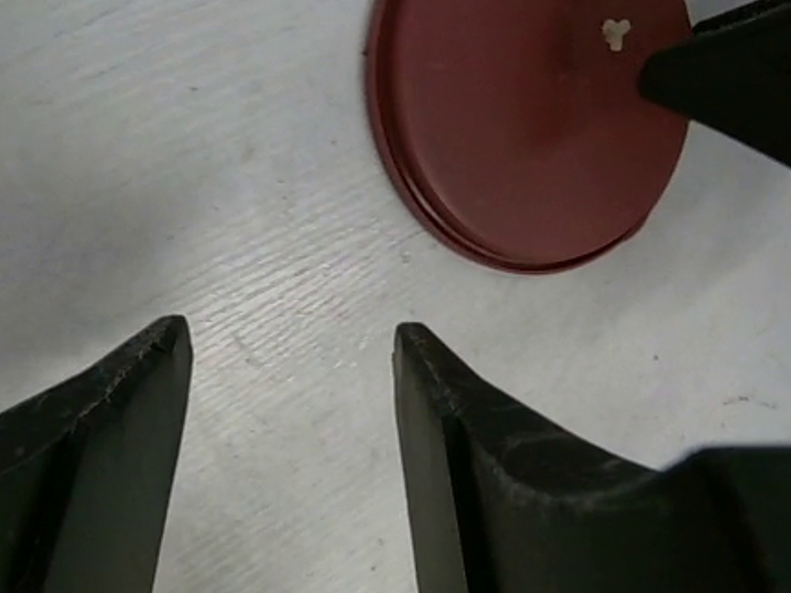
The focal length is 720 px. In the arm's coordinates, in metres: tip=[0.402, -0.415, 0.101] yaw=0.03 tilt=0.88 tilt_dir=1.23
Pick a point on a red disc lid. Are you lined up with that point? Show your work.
Red disc lid: pixel (530, 0)
Going straight down, the gripper lands at: (190, 287)
Offset right in the image ≈ 0.116 m
Offset up in the image ≈ 0.097 m
Image right, in the arm's axes = (cos(yaw), sin(yaw)) = (cos(0.03), sin(0.03)) = (1.000, 0.030)
Image up, in the arm's axes = (-sin(yaw), cos(yaw)) = (-0.030, 1.000)
Move = offset right × image right + offset up × image up = 0.116 × (1.000, 0.030) + 0.097 × (-0.030, 1.000) = (0.113, 0.100) m
Target = tip + move = (0.402, -0.415) + (0.113, 0.100) = (0.515, -0.315) m
Distance to move = √(0.113² + 0.100²) = 0.151 m
Lined up (within 0.02 m)? 0.151 ≥ 0.02, so no
